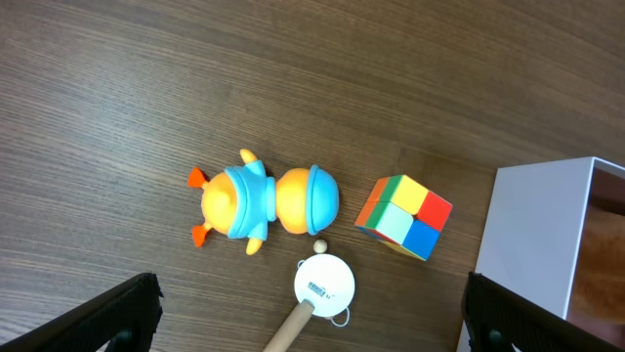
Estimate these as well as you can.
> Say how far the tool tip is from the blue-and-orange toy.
It measures 0.136 m.
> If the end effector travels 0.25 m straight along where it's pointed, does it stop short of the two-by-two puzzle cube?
no
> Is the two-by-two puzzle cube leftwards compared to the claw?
no
